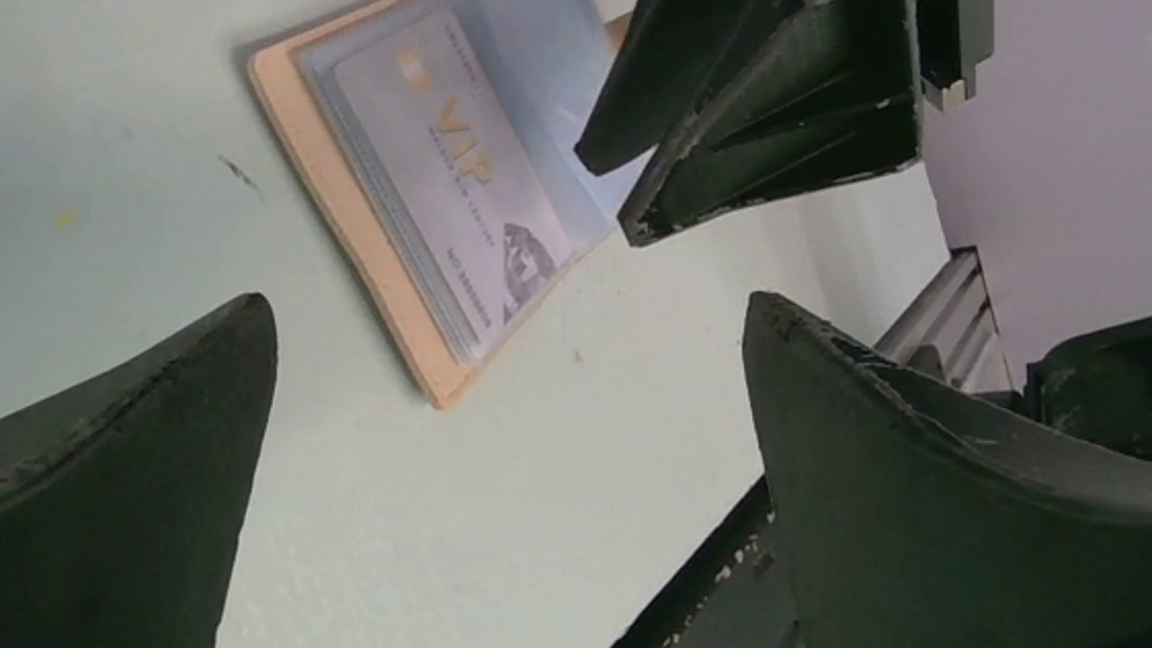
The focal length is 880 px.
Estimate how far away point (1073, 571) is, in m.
0.061
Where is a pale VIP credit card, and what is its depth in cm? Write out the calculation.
Position in the image: (413, 85)
Endpoints: (388, 38), (530, 302)
Span in the image = sqrt((530 - 388)^2 + (302 - 38)^2) = 300 px
Actual span ≈ 8.6 cm
Depth = focal length * actual span / span in the image = 880 * 8.6 / 300 = 25.2 cm
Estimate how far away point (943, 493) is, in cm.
7.9
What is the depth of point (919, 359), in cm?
54.9
